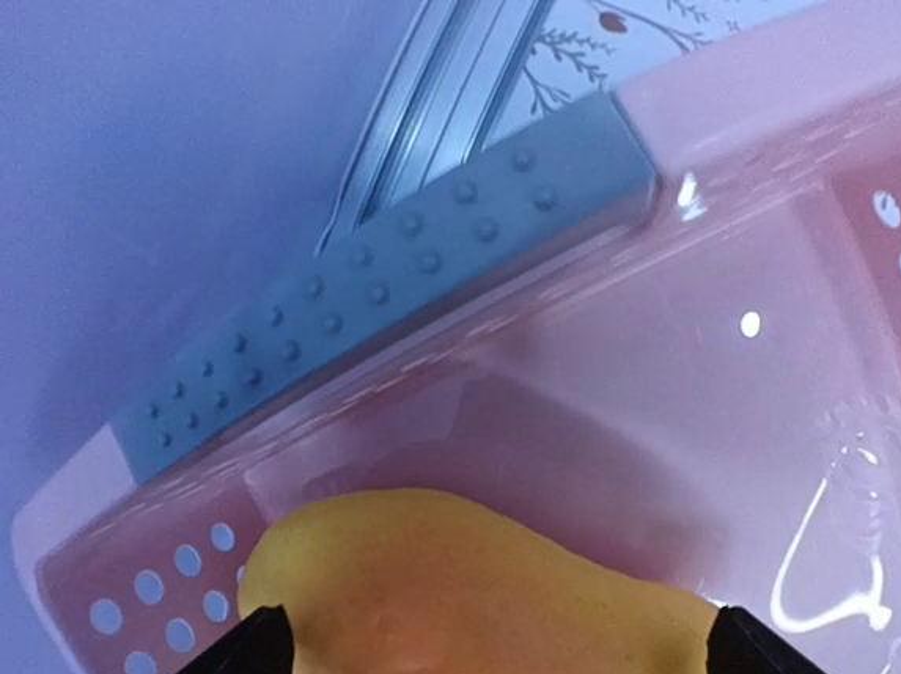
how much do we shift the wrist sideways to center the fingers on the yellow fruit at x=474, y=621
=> Left: 5 mm
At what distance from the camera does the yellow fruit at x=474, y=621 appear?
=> 94 mm
